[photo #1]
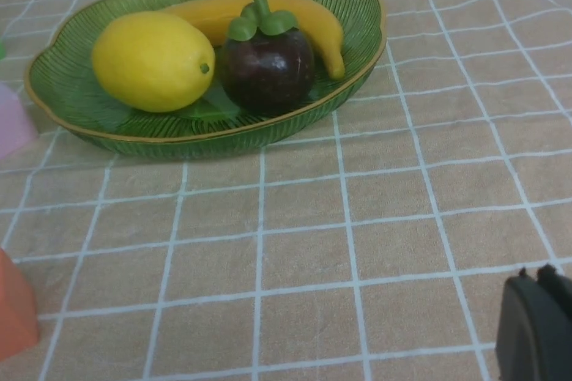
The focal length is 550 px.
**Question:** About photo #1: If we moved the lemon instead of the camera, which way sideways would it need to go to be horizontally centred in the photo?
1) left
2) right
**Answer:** 2) right

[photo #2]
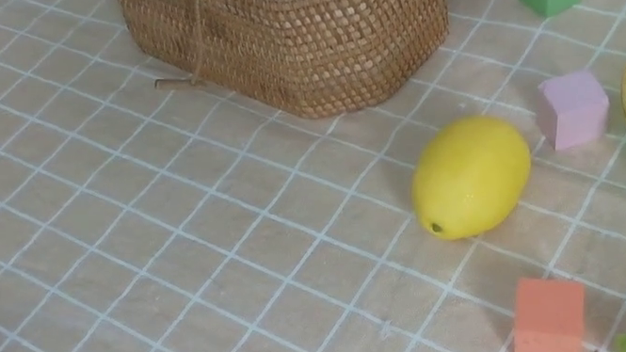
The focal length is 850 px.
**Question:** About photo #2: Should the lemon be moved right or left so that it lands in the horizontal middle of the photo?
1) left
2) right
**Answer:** 1) left

